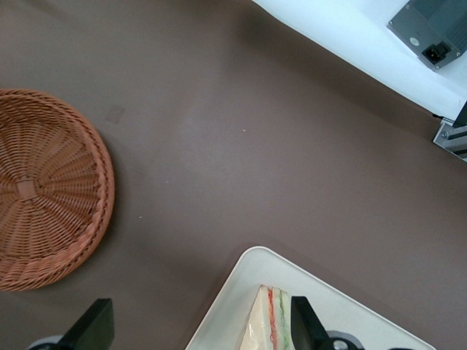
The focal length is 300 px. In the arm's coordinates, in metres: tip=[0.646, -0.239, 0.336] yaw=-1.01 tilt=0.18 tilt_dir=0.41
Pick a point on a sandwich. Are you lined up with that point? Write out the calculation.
Sandwich: pixel (263, 338)
Where the gripper would land: (209, 224)
Offset right in the picture ≈ 0.078 m
Offset up in the picture ≈ -0.164 m
Picture right, in the arm's axes = (cos(yaw), sin(yaw)) = (cos(-1.01), sin(-1.01)) = (0.532, -0.847)
Picture up, in the arm's axes = (-sin(yaw), cos(yaw)) = (0.847, 0.532)
Move = offset right × picture right + offset up × picture up = 0.078 × (0.532, -0.847) + (-0.164) × (0.847, 0.532) = (-0.097, -0.153) m
Target = tip + move = (0.646, -0.239) + (-0.097, -0.153) = (0.549, -0.392) m
Distance to move = √((-0.097)² + (-0.153)²) = 0.181 m
Lined up (within 0.02 m)? 0.181 ≥ 0.02, so no
